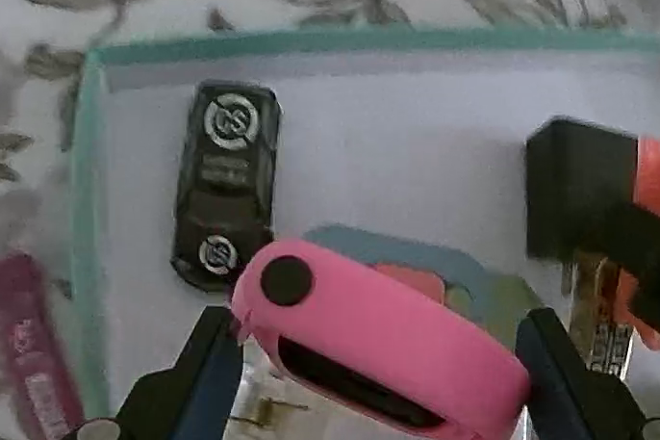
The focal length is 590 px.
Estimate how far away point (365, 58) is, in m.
0.229
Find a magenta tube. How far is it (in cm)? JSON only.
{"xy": [32, 347], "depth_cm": 16.9}
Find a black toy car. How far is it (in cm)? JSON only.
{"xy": [229, 188], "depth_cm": 18.3}
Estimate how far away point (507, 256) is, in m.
0.227
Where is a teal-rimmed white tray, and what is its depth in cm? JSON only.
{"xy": [378, 40], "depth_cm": 22.1}
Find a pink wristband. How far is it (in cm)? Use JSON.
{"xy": [378, 351], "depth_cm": 8.4}
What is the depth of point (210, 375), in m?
0.091
